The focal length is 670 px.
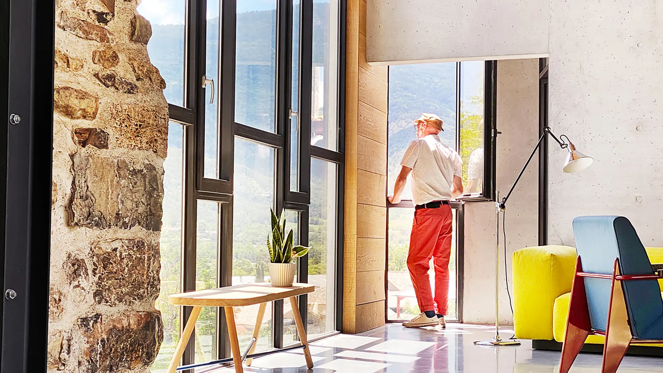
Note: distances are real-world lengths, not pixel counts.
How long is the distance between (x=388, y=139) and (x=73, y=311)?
5268mm

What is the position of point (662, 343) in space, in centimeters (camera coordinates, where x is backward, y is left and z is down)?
(-322, -159, 75)

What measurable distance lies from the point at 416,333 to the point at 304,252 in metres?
1.96

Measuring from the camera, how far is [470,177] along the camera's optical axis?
6.25 metres

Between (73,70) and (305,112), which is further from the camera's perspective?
(305,112)

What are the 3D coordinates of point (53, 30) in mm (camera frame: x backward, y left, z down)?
(-1173, 486, -272)

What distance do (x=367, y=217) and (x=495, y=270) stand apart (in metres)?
1.43

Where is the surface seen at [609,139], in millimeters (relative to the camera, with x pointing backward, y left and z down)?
(-5109, -2116, -356)

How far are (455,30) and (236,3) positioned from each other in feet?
7.71

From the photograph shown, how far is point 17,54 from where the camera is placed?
114 centimetres

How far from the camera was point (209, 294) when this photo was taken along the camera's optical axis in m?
3.05

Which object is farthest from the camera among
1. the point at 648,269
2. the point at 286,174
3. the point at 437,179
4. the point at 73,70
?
the point at 437,179

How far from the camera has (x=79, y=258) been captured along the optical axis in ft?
4.04

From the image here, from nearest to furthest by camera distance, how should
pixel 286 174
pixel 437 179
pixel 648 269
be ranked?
pixel 648 269 → pixel 286 174 → pixel 437 179

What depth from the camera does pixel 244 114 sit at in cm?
401

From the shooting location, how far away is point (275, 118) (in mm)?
4441

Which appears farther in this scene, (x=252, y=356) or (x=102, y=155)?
(x=252, y=356)

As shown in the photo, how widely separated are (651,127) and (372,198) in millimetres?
2255

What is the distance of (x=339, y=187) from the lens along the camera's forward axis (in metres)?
5.44

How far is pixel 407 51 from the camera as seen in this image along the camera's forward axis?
18.7 feet

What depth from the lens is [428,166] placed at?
5.73 metres

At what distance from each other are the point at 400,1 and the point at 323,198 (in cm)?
188

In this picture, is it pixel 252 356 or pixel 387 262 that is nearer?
pixel 252 356
